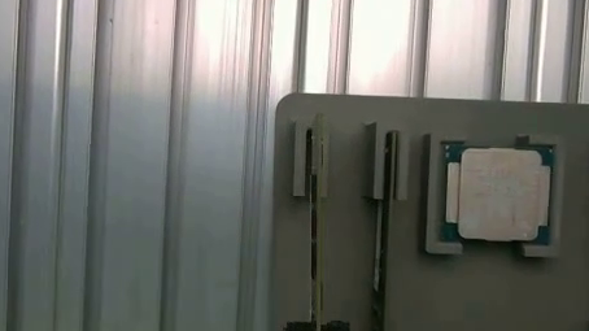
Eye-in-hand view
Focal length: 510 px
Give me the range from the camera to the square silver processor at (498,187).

23.9 centimetres

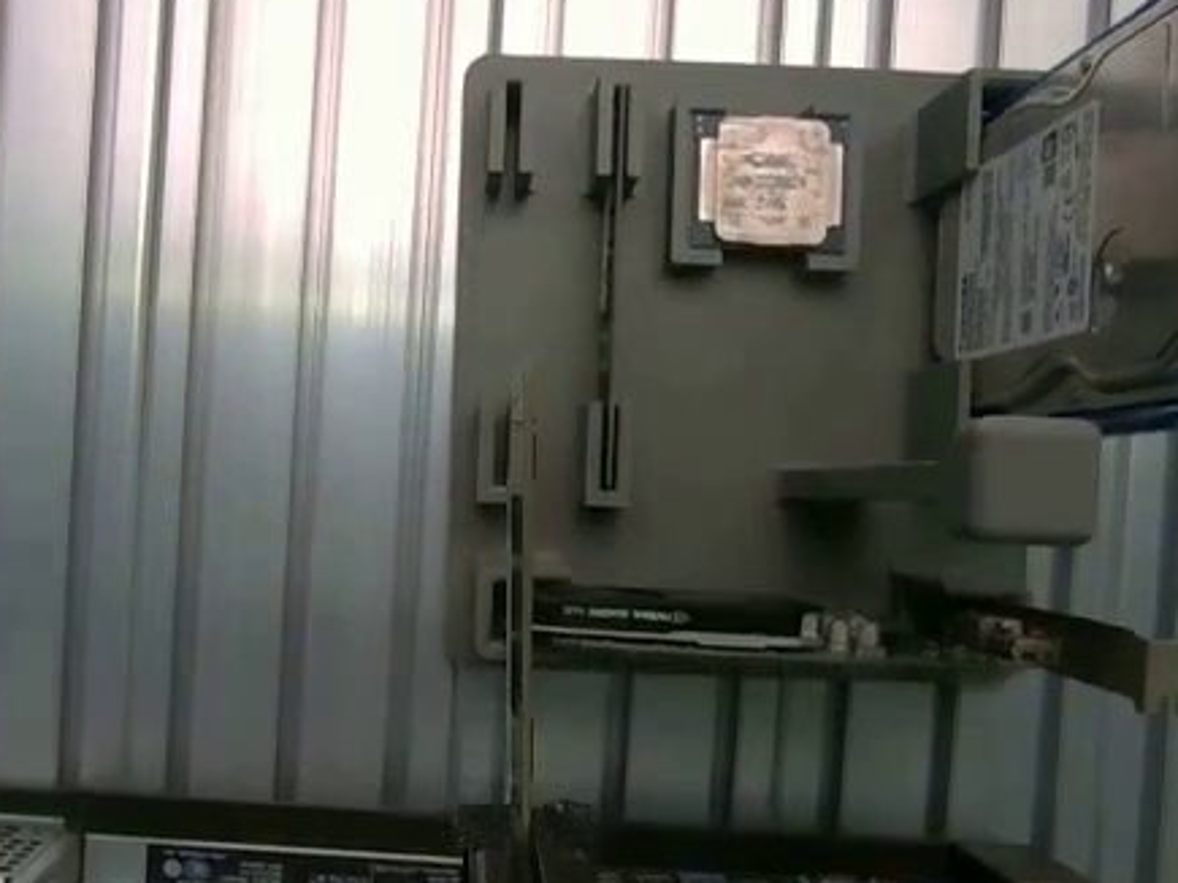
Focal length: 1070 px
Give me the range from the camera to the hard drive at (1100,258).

27.7 centimetres

